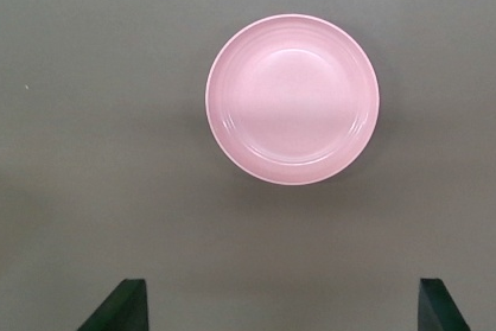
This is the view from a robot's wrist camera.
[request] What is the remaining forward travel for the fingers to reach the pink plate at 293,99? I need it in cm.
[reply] I'd say 38.7cm.
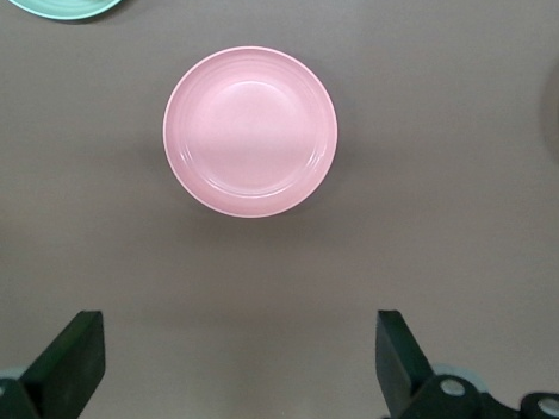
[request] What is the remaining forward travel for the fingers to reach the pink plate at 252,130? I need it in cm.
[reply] I'd say 38.7cm.
